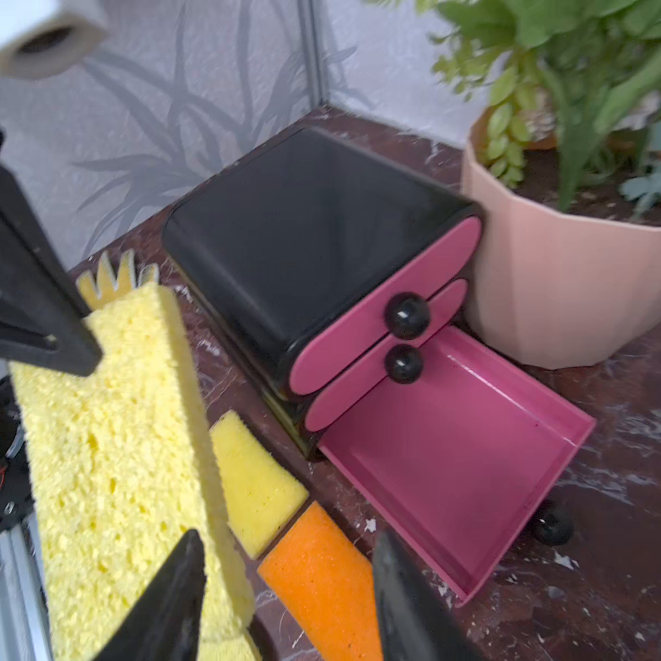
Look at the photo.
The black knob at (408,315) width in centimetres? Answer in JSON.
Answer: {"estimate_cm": 2.9}
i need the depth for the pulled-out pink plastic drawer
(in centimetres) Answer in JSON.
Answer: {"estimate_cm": 33.3}
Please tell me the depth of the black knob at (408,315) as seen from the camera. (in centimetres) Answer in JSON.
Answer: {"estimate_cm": 24.1}
